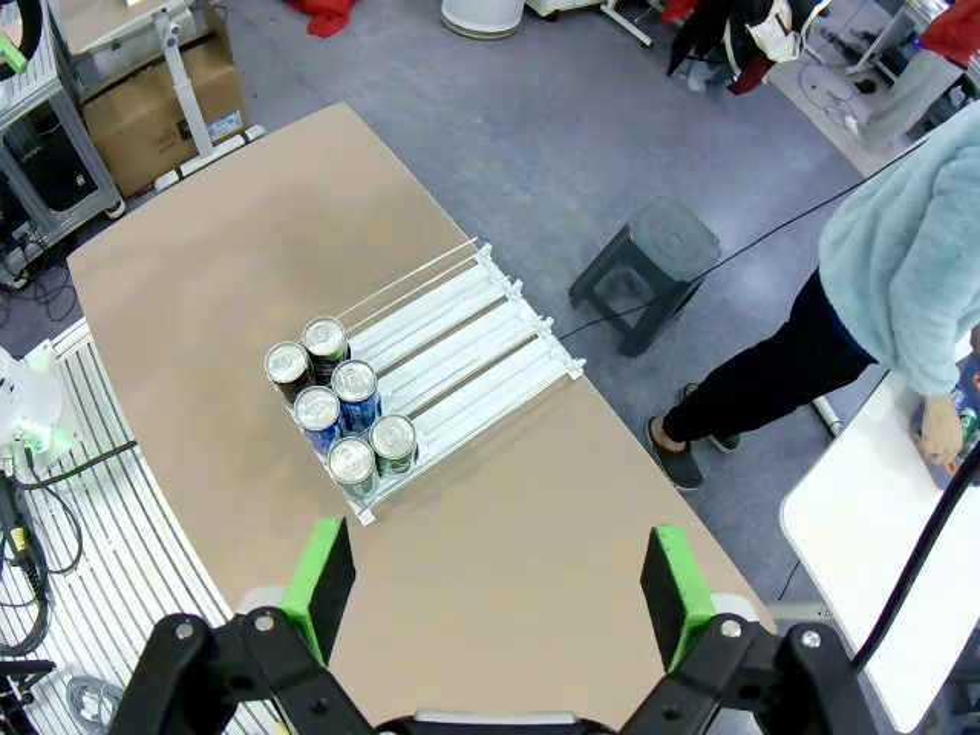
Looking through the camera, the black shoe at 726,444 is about 178.6 centimeters away.
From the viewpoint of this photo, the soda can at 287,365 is 61.8 centimeters away.
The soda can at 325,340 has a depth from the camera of 63.6 centimeters.
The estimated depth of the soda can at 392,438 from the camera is 59.3 centimeters.
